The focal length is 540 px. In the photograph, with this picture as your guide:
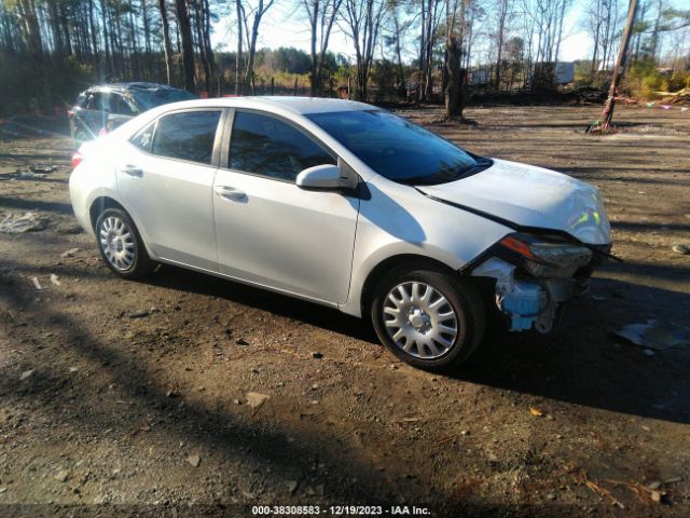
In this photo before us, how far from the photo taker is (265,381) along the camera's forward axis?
3418mm

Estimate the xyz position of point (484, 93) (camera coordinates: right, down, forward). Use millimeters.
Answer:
(12031, -14261, 46531)

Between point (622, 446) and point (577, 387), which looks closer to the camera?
point (622, 446)

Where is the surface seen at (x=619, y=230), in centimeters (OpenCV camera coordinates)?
(333, -35, 655)

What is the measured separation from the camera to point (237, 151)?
4.12 meters

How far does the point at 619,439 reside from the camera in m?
2.84

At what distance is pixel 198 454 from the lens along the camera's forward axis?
8.99ft

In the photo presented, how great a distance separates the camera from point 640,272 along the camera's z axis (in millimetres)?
5191

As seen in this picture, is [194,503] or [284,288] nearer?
[194,503]

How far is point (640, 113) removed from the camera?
26.4 m

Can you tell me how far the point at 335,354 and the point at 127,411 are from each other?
4.49 feet

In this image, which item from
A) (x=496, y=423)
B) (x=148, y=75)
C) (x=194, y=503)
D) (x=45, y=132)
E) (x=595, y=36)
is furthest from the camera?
(x=595, y=36)

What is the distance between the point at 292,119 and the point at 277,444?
2.26 meters

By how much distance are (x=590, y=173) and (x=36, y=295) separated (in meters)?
9.46

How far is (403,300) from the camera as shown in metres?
3.45

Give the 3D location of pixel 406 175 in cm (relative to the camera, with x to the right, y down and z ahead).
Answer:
(43, -58, 372)

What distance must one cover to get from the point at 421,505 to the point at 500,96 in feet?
150

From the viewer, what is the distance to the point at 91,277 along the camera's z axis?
5.21 m

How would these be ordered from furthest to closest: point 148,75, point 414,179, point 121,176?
point 148,75 → point 121,176 → point 414,179

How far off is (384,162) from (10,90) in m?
28.9

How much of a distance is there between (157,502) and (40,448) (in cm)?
84

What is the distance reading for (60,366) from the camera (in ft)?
11.8

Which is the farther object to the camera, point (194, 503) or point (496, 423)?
point (496, 423)
